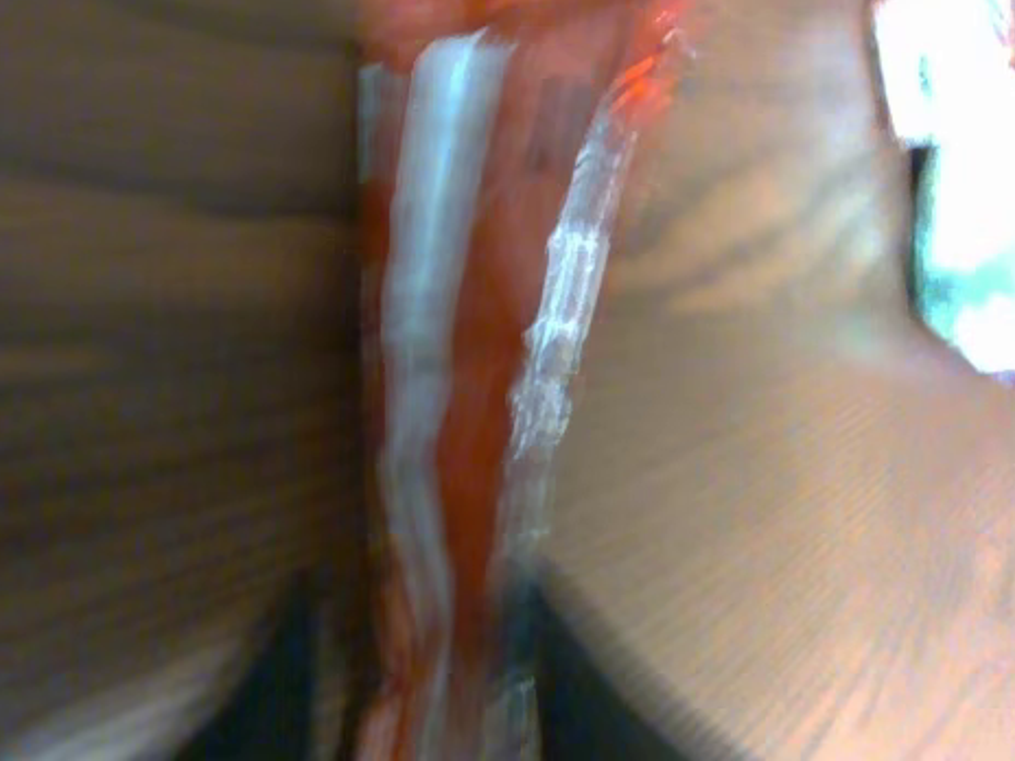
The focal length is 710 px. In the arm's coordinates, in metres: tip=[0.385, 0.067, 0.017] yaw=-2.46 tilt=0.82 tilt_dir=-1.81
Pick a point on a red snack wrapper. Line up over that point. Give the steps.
Red snack wrapper: pixel (515, 82)
Going straight down, the gripper lands at: (303, 583)
Gap right in the image: about 0.032 m
Gap up in the image: about 0.086 m
Image right, in the arm's axes = (cos(yaw), sin(yaw)) = (cos(-2.46), sin(-2.46)) = (-0.777, -0.630)
Image up, in the arm's axes = (-sin(yaw), cos(yaw)) = (0.630, -0.777)
Move = gap right * image right + gap up * image up = 0.032 * (-0.777, -0.630) + 0.086 * (0.630, -0.777) = (0.029, -0.087) m
Target = tip + move = (0.385, 0.067) + (0.029, -0.087) = (0.414, -0.020) m
Length of the move = sqrt(0.029^2 + (-0.087)^2) = 0.092 m
Lined up already (within 0.02 m)? 0.092 >= 0.02, so no
